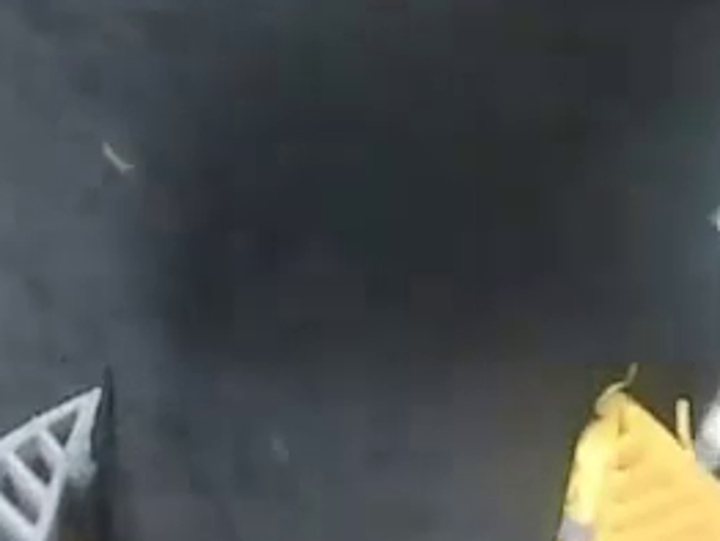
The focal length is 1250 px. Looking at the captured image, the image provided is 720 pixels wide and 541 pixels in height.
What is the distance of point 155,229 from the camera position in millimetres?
133

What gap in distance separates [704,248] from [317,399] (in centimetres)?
4.4

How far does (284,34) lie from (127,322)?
37 mm

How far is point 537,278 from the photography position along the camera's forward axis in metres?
0.134

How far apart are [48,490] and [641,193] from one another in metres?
0.066

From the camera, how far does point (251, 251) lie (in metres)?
0.133

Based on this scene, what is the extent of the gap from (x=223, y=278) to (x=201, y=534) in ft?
0.108

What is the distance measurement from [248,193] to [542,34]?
3.4 centimetres

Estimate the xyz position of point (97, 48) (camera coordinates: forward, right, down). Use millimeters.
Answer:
(126, -27, -23)

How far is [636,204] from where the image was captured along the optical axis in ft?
0.429

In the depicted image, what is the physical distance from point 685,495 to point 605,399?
2.4 centimetres

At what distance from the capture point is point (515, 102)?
12.7 centimetres

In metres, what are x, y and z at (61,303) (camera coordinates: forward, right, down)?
(0.136, -0.033, 0.004)

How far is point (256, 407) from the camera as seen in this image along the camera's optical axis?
0.140 metres

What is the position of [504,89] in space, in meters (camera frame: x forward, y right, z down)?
(0.127, 0.014, -0.018)

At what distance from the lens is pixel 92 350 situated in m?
0.138

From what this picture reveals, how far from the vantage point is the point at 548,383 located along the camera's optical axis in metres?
0.138

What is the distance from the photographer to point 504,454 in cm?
14.2
